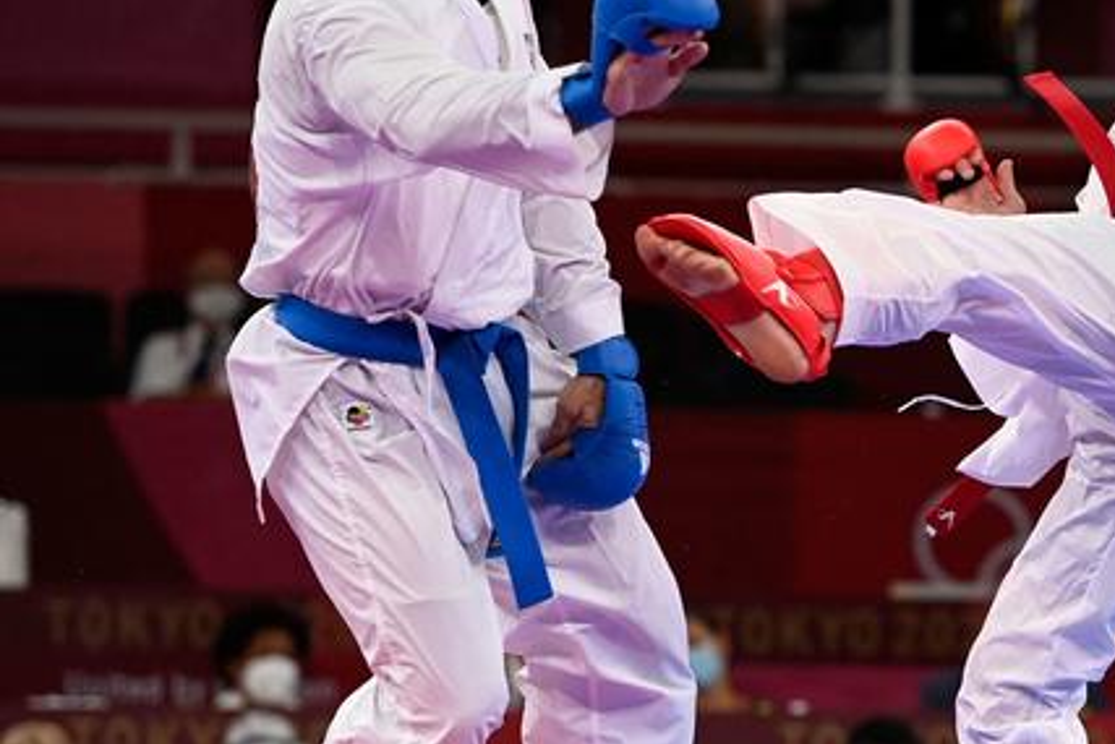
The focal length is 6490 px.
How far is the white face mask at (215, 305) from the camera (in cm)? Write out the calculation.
Edges: (186, 302), (244, 302)
True span ≈ 17.3 cm
Apparent span = 244 − 186 = 58 px
Depth = focal length × true span ÷ apparent span = 6490 × 17.3 ÷ 58 = 1935.8 cm
